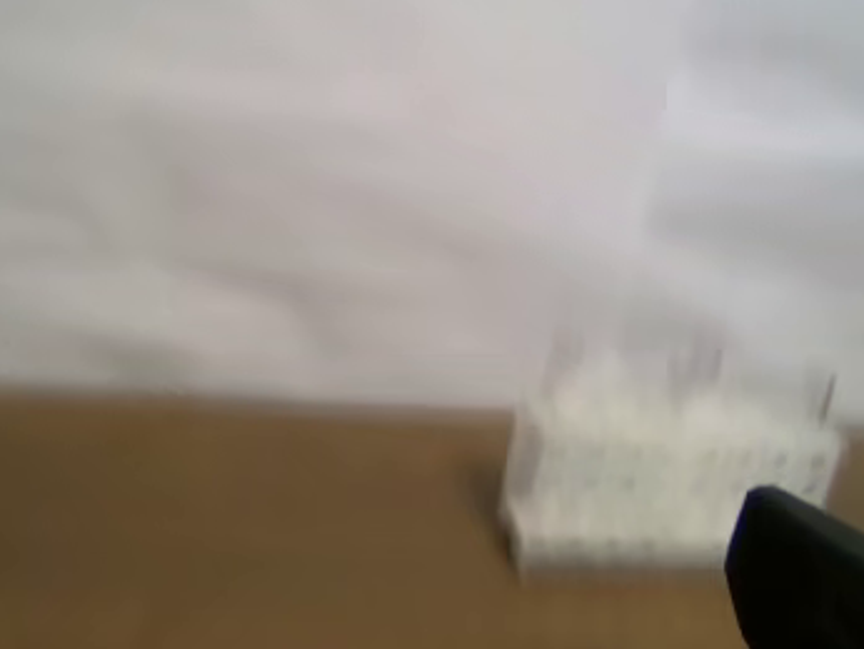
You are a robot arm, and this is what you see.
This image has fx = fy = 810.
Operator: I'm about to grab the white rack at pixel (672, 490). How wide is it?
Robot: Roughly 19.2 cm.
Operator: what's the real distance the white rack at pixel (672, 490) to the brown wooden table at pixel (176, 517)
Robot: Roughly 29.5 cm.
